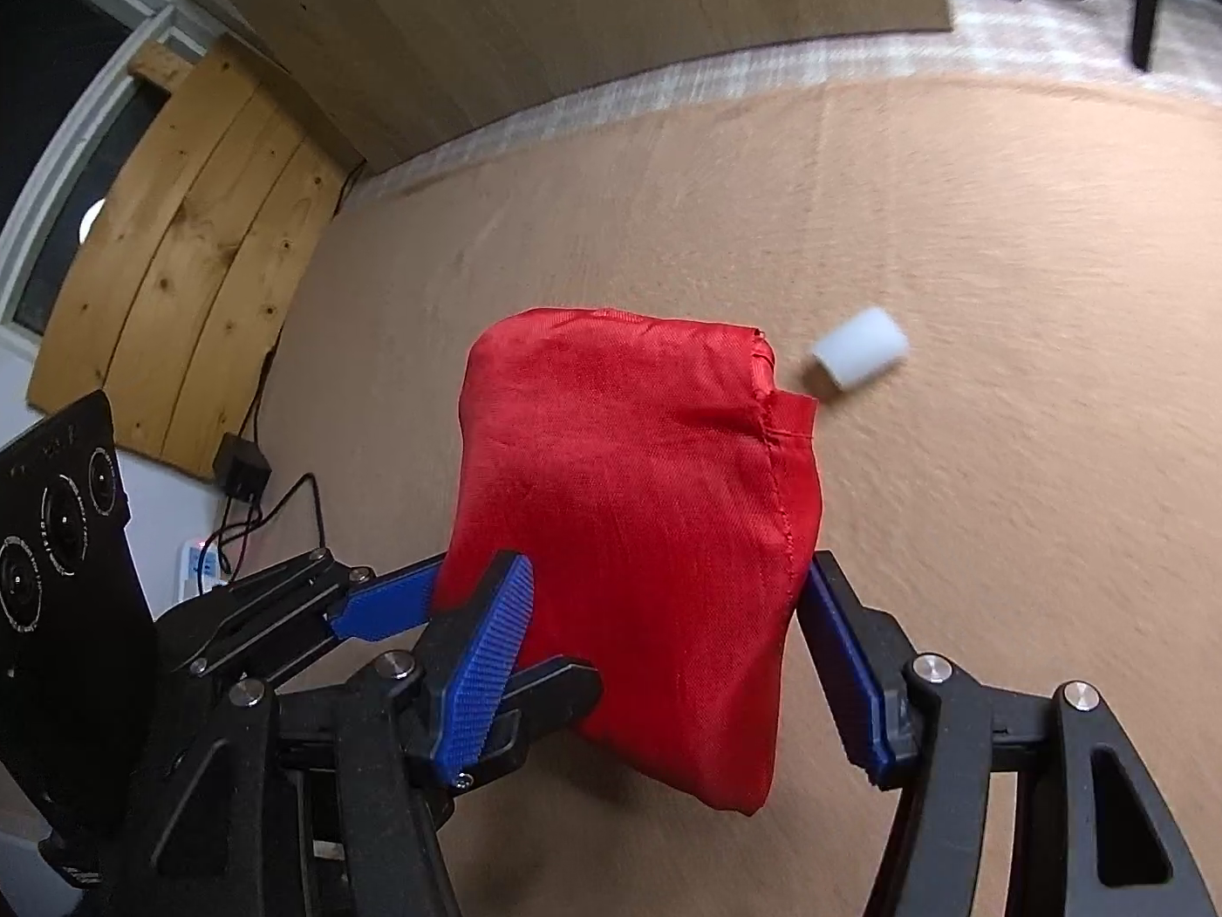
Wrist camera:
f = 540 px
If the small white cylinder near (859, 349) were perfectly sharp in this shot, would any blur on the red pouch come from it being in front of the focus or behind the focus?
1) in front of the focus
2) behind the focus
Answer:
1
Where should a highlight box go to cover the small white cylinder near (859, 349), left or right?
1) right
2) left
Answer:
1
Assuming the red pouch and the small white cylinder near (859, 349) were identical in real size, which would cover fewer pixels, the small white cylinder near (859, 349) or the red pouch?
1) the small white cylinder
2) the red pouch
Answer:
1
The red pouch is not as close as the small white cylinder near (859, 349) to which side edge of the photo, right or left?
1) left
2) right
Answer:
2
